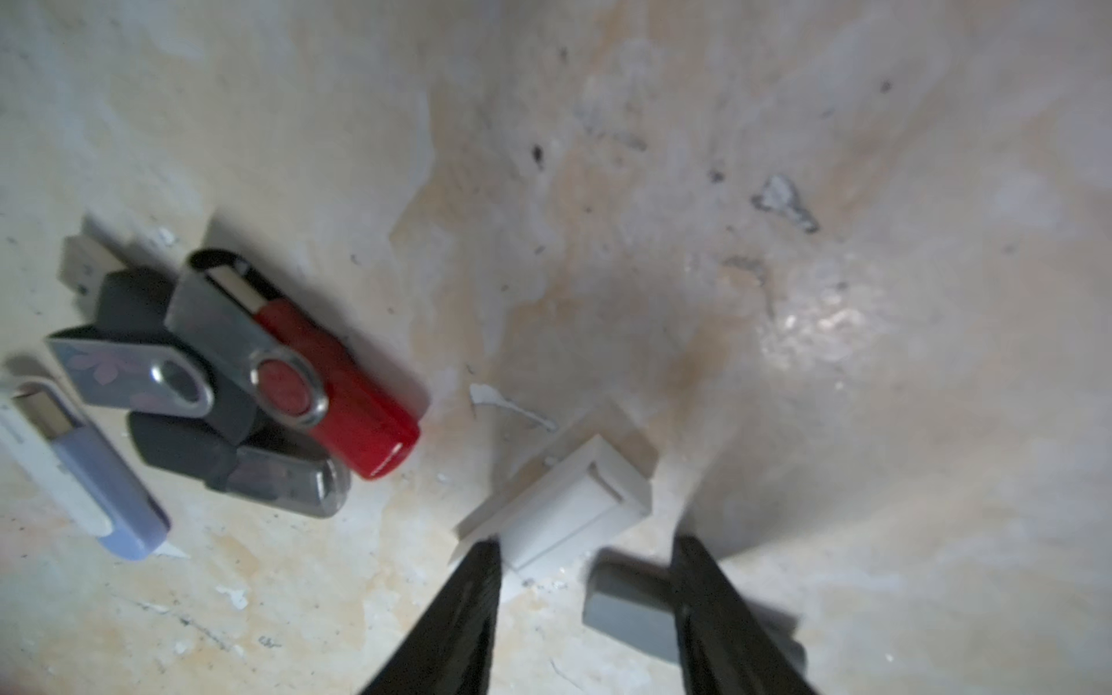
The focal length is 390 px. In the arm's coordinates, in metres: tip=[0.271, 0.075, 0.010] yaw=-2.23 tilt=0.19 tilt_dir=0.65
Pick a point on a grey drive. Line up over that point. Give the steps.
Grey drive: pixel (632, 608)
Going straight down, the gripper lands at: (569, 563)
Offset right in the image ≈ 0.017 m
Offset up in the image ≈ -0.010 m
Image right, in the arm's axes = (cos(yaw), sin(yaw)) = (cos(-2.23), sin(-2.23)) = (-0.612, -0.790)
Image up, in the arm's axes = (-sin(yaw), cos(yaw)) = (0.790, -0.612)
Move = offset right × image right + offset up × image up = 0.017 × (-0.612, -0.790) + (-0.010) × (0.790, -0.612) = (-0.018, -0.007) m
Goal = tip + move = (0.271, 0.075) + (-0.018, -0.007) = (0.253, 0.068) m
Distance to move = √((-0.018)² + (-0.007)²) = 0.019 m
Lined up to begin with (within 0.02 m)? 0.019 < 0.02, so yes
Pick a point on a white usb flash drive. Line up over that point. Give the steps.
White usb flash drive: pixel (559, 498)
Going straight down, the gripper lands at: (569, 563)
Offset right in the image ≈ -0.001 m
Offset up in the image ≈ 0.022 m
Image right, in the arm's axes = (cos(yaw), sin(yaw)) = (cos(-2.23), sin(-2.23)) = (-0.612, -0.790)
Image up, in the arm's axes = (-sin(yaw), cos(yaw)) = (0.790, -0.612)
Move = offset right × image right + offset up × image up = -0.001 × (-0.612, -0.790) + 0.022 × (0.790, -0.612) = (0.018, -0.013) m
Goal = tip + move = (0.271, 0.075) + (0.018, -0.013) = (0.289, 0.062) m
Distance to move = √(0.018² + (-0.013)²) = 0.022 m
Lined up to begin with (within 0.02 m)? 0.022 ≥ 0.02, so no
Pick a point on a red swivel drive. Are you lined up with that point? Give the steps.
Red swivel drive: pixel (337, 384)
Going straight down, the gripper lands at: (569, 563)
Offset right in the image ≈ -0.048 m
Offset up in the image ≈ 0.044 m
Image right, in the arm's axes = (cos(yaw), sin(yaw)) = (cos(-2.23), sin(-2.23)) = (-0.612, -0.790)
Image up, in the arm's axes = (-sin(yaw), cos(yaw)) = (0.790, -0.612)
Move = offset right × image right + offset up × image up = -0.048 × (-0.612, -0.790) + 0.044 × (0.790, -0.612) = (0.064, 0.011) m
Goal = tip + move = (0.271, 0.075) + (0.064, 0.011) = (0.335, 0.086) m
Distance to move = √(0.064² + 0.011²) = 0.065 m
Lined up (within 0.02 m)? 0.065 ≥ 0.02, so no
